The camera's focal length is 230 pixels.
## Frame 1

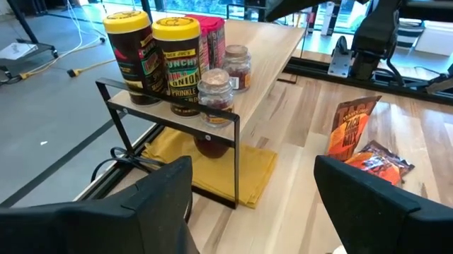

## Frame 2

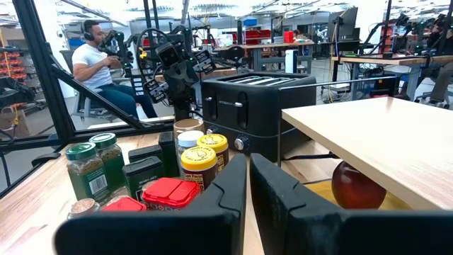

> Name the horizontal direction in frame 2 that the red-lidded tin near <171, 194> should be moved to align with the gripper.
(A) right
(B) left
(A)
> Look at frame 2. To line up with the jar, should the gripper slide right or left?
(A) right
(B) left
(B)
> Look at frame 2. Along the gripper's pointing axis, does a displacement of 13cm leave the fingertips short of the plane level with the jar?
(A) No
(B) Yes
(B)
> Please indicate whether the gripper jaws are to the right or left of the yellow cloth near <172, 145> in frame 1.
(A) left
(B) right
(B)
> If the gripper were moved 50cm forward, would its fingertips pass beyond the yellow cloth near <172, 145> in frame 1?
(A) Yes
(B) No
(A)
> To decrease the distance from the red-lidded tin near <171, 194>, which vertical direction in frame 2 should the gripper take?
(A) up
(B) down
(B)
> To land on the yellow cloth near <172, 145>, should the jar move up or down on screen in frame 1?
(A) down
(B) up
(A)
